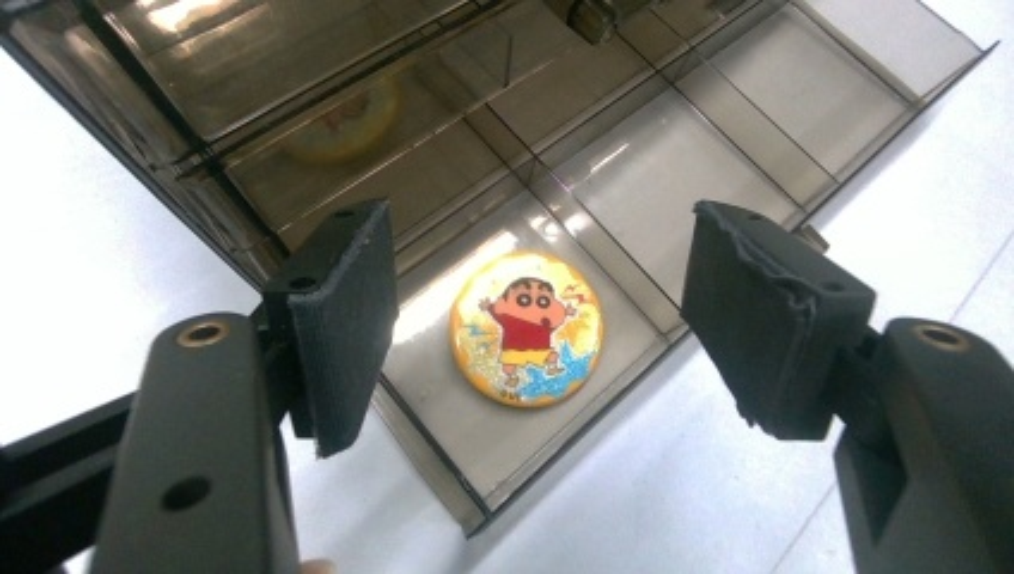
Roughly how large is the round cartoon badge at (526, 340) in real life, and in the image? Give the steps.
Physical size ≈ 4.3 cm
Endpoints: (526, 254), (526, 405)
Size in pixels = 405 - 254 = 151 px
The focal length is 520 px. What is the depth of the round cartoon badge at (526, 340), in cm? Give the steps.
Depth = focal length · physical size / size in pixels = 520 · 4.3 / 151 = 14.8 cm
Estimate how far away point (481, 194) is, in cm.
16.9
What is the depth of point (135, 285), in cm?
15.1
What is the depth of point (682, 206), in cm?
17.4
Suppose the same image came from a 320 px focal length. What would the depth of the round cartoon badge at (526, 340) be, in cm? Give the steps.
Depth = focal length · physical size / size in pixels = 320 · 4.3 / 151 = 9.1 cm
